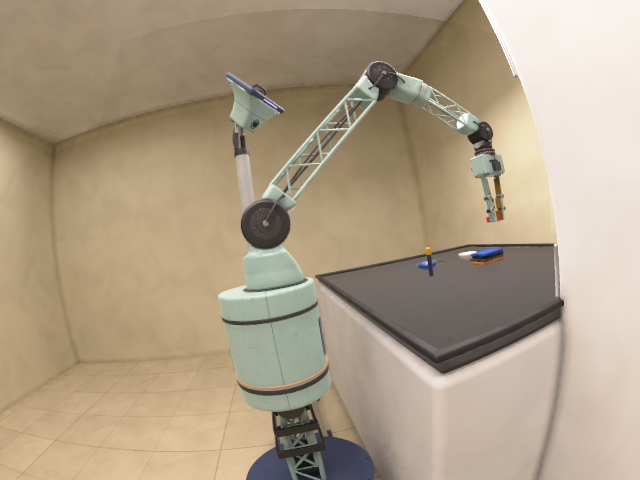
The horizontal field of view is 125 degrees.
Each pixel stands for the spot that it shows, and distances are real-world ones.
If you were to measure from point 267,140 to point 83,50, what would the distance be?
2.222 metres

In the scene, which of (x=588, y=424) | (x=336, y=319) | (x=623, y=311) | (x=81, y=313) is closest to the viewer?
(x=623, y=311)

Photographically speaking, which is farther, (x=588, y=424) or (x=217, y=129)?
(x=217, y=129)

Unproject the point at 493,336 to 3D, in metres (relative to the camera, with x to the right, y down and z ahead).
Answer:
(0.364, 0.203, 0.521)

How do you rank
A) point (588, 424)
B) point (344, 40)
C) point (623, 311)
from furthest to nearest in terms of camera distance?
point (344, 40)
point (588, 424)
point (623, 311)

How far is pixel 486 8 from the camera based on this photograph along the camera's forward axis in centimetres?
63.7

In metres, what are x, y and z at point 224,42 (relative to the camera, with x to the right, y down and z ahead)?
(-0.860, -1.778, 2.139)

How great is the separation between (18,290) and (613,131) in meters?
4.232

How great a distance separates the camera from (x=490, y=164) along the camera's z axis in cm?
98.4

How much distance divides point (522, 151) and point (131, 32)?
3.192 metres

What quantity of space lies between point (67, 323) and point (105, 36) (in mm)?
3370

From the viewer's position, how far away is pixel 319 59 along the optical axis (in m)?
2.728

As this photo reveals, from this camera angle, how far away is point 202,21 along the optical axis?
1.782 meters

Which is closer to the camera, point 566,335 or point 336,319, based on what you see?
point 566,335

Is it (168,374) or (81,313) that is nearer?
(168,374)

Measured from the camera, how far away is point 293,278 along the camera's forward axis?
80.3 cm

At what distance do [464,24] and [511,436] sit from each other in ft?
9.489

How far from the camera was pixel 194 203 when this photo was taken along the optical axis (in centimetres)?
306.6

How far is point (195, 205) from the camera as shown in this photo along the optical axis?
306.7 centimetres

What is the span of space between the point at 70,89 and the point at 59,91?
13.1 centimetres

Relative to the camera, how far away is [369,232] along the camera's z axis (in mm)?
3375

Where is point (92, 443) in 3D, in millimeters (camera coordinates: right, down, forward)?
(-1541, 1378, 1221)

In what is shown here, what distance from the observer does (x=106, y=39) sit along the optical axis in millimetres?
1547
